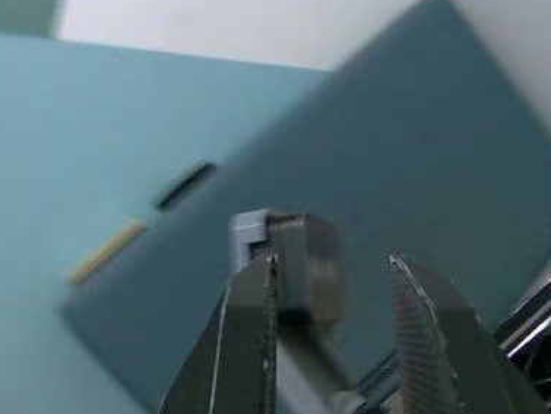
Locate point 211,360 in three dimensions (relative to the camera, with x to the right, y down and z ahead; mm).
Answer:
(-9, 21, 80)

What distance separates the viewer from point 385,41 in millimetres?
957

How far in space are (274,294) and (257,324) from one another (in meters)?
0.011

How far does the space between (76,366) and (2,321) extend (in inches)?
5.25

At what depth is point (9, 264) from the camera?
3.048 feet

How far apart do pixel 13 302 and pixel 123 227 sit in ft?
0.656

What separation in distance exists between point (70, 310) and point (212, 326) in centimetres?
85.3

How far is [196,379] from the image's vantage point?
78 millimetres

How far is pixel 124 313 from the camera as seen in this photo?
886 millimetres

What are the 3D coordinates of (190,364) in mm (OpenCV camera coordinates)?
(-11, 21, 80)

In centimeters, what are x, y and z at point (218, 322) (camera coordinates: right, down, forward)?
(-0.8, 1.7, 8.6)

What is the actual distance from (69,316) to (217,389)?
865mm

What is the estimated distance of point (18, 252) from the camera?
93.2 cm

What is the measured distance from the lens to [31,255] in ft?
3.070

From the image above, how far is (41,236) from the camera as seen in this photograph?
0.940 metres

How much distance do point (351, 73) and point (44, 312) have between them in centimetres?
61.2

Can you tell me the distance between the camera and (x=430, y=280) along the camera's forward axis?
9.7cm

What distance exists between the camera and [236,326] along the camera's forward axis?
0.279ft
